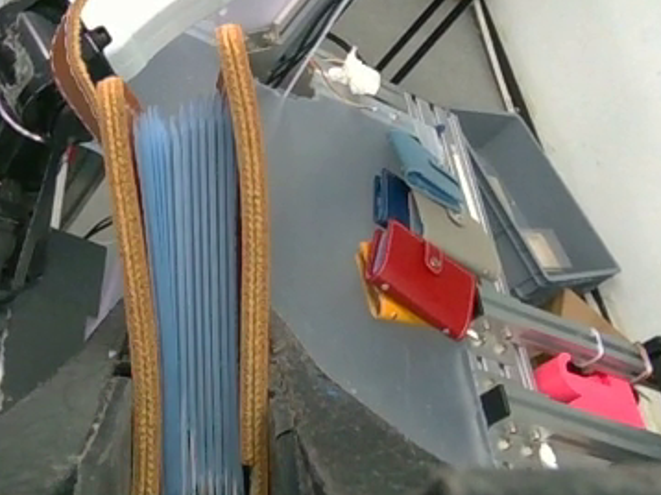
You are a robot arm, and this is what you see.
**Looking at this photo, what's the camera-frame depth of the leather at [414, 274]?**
about 0.736 meters

